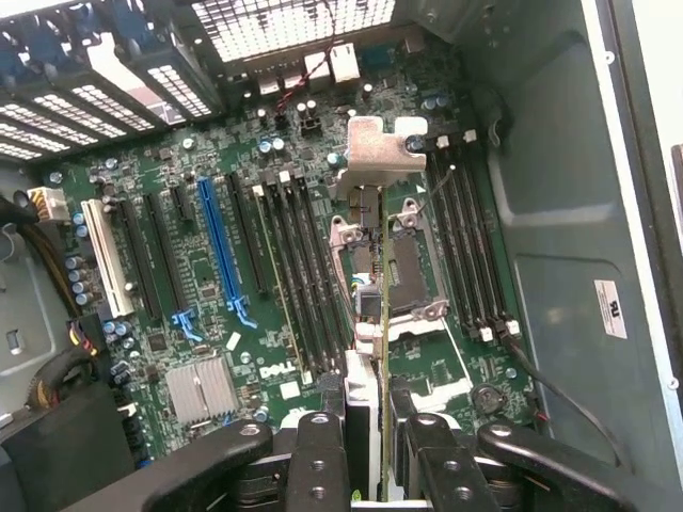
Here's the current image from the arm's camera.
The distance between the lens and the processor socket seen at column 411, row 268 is 12 in.
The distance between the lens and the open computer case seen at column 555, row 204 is 10 in.
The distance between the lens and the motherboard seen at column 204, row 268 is 12 in.
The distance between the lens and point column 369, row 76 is 12 in.
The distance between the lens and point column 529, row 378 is 13 in.
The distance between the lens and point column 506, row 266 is 13 in.
